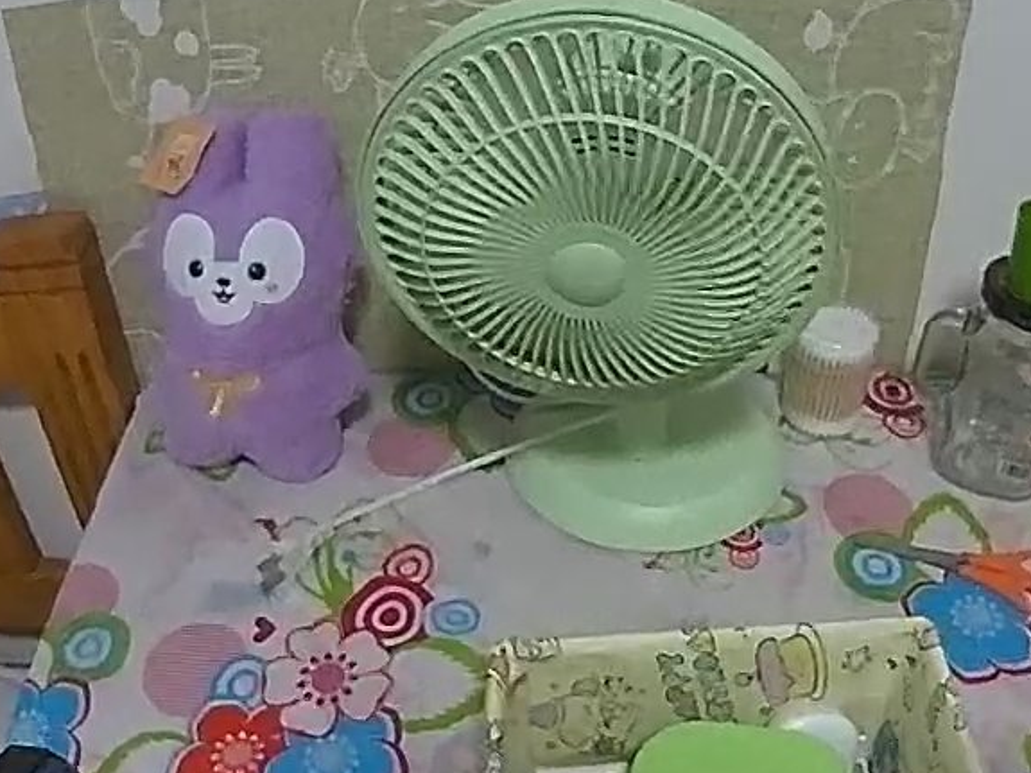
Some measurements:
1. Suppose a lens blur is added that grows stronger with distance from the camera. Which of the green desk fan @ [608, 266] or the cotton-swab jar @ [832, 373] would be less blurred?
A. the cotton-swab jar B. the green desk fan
B.
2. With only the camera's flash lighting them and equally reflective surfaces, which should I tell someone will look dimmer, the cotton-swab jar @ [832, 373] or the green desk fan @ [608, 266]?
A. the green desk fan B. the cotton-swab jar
B.
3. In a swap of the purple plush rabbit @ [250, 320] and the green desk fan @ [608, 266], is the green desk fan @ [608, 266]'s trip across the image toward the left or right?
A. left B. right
A.
